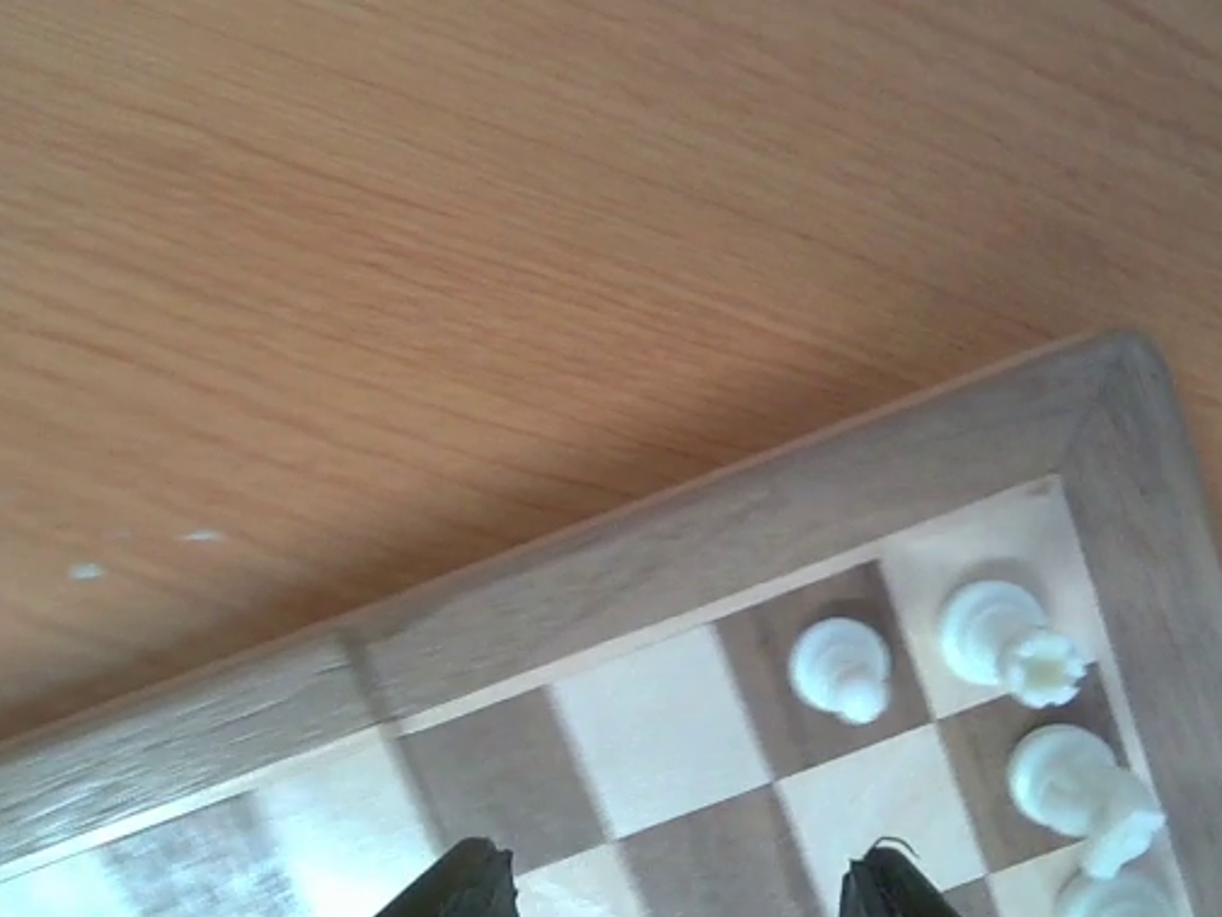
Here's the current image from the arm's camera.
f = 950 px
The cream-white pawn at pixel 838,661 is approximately 1.6 cm in width.
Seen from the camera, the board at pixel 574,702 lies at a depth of 16.3 cm.
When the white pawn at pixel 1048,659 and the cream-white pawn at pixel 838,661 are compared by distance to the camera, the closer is the white pawn.
